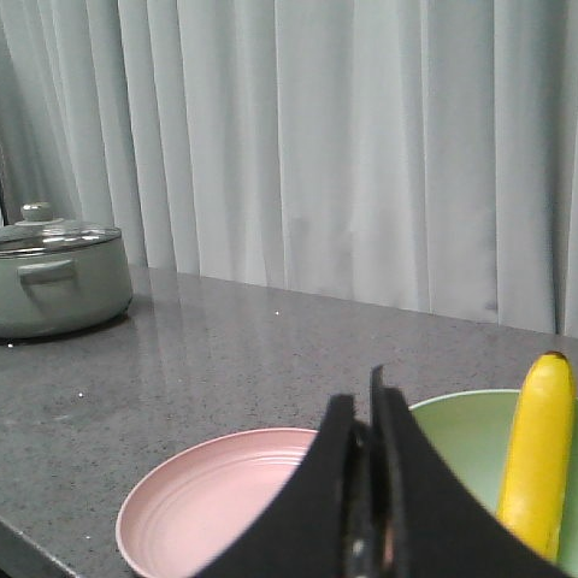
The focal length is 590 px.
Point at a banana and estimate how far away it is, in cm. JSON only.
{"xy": [530, 508], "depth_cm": 36.8}
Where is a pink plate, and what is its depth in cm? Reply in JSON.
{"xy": [198, 500], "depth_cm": 48.3}
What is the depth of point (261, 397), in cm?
67.5
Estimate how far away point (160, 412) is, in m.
0.651
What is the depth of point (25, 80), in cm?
158.0
